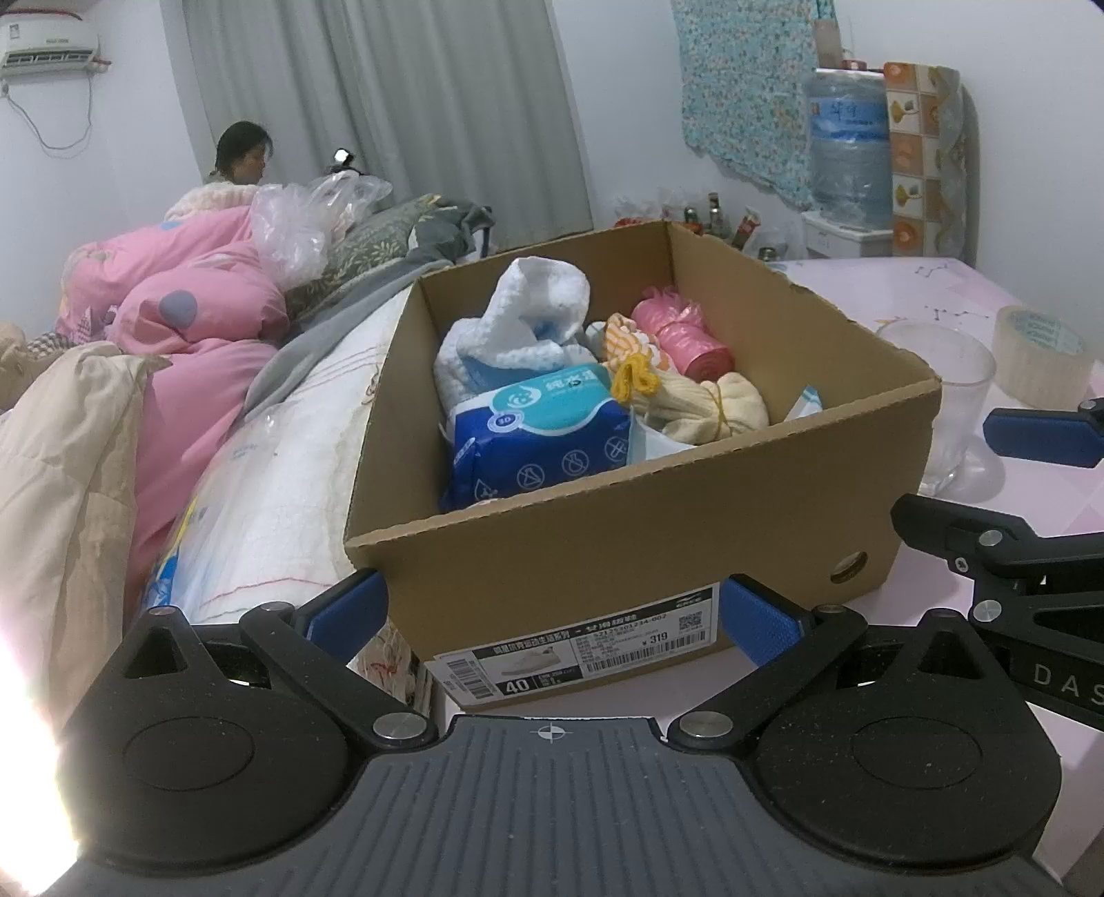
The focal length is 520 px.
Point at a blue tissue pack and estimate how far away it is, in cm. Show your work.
Position in the image: (542, 431)
Endpoints: (454, 455), (625, 409)
Size in the image = sqrt((625 - 454)^2 + (455 - 409)^2) = 177 px
Actual size: about 9.6 cm
Distance from the camera = focal length * actual size / size in the image = 520 * 9.6 / 177 = 28.2 cm
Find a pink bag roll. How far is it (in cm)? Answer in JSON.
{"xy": [676, 322], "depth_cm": 37.4}
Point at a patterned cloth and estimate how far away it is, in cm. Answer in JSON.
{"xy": [749, 54], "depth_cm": 139.2}
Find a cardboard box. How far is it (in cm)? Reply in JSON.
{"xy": [784, 502], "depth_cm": 16.0}
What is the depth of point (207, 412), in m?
0.339
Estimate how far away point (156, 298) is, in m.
0.445
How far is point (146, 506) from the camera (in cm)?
24.8
